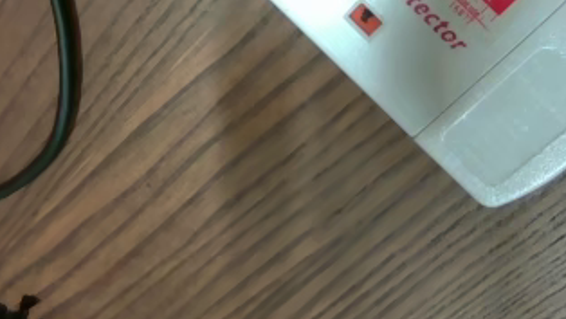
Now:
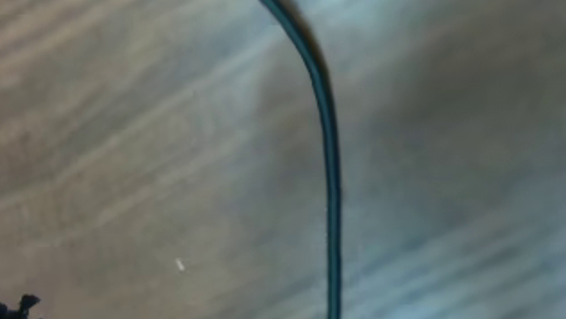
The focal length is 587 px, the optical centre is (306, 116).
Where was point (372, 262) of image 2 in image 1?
out of view
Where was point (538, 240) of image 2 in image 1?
out of view
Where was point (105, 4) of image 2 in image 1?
out of view
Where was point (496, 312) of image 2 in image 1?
out of view
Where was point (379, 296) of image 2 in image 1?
out of view
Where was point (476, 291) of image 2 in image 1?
out of view
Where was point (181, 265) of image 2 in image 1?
out of view
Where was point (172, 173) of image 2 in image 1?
out of view
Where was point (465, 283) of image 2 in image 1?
out of view
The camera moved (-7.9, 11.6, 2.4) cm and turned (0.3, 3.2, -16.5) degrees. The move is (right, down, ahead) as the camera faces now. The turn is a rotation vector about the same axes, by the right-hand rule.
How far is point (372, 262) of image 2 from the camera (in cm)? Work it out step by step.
Same point in image 1: out of view, so can't triangulate
Depth ≈ 20.1 cm
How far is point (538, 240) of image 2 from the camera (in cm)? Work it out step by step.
Same point in image 1: out of view, so can't triangulate
Depth ≈ 18.8 cm
